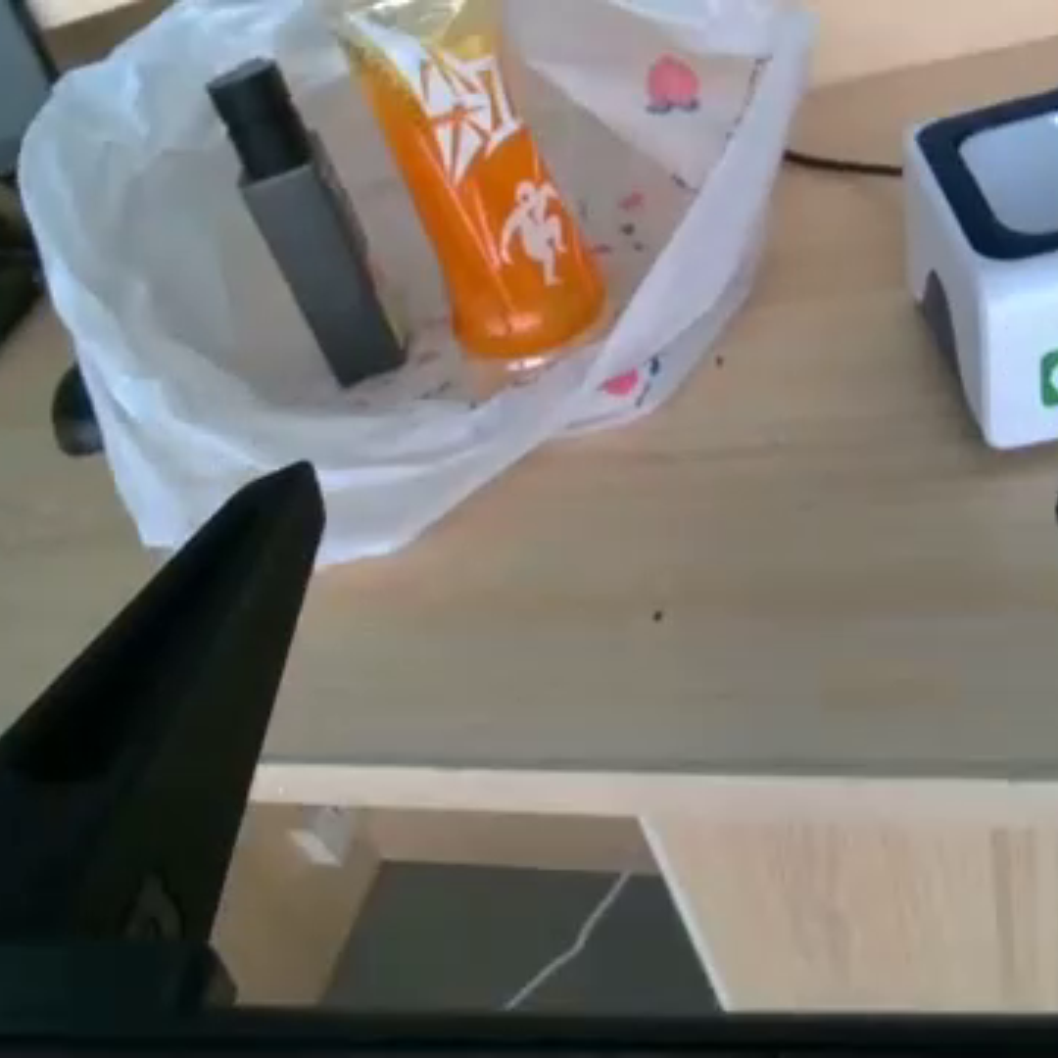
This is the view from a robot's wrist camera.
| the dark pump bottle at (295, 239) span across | 3.7cm. |
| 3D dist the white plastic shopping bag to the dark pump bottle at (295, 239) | 11.7cm. |
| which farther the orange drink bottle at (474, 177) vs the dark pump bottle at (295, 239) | The dark pump bottle. |
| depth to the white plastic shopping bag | 35.7cm. |
